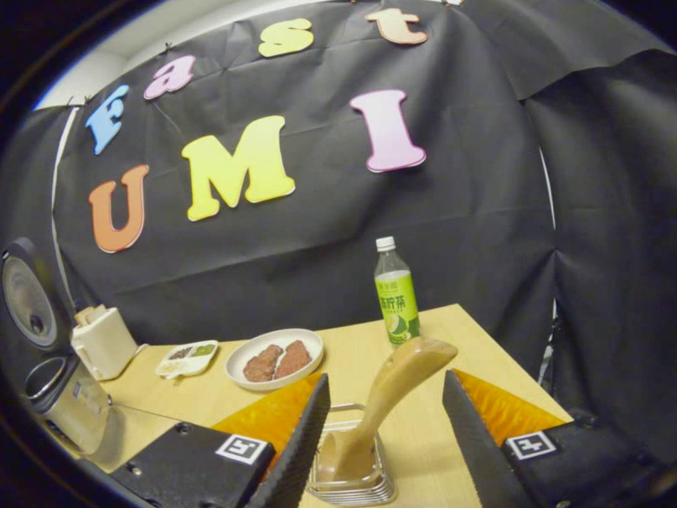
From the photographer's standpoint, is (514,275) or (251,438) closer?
(251,438)

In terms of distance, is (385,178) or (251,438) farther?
(385,178)

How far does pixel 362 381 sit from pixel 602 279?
69.6cm

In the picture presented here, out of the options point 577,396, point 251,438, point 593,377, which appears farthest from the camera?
point 577,396

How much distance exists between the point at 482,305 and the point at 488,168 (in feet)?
1.520

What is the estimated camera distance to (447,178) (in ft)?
2.207

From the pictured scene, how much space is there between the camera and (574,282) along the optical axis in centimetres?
56.9

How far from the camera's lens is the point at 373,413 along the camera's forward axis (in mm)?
132

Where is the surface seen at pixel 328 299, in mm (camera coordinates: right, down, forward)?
(-31, 146, 756)

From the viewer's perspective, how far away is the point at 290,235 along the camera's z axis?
0.737 meters

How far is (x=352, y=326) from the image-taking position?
1.862 feet

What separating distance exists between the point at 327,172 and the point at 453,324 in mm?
543

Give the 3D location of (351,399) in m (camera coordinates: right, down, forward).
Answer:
(0.011, 0.226, 0.322)

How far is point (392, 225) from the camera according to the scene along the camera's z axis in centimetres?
71.6

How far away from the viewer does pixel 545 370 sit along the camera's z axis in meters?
0.726

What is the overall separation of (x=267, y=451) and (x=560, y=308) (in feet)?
3.124

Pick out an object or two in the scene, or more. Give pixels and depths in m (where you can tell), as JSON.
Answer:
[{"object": "holder", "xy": [350, 471], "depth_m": 0.129}, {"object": "pale wood table", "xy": [430, 500]}, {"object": "spoon", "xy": [379, 408], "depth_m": 0.129}]

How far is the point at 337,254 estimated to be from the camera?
74.0cm
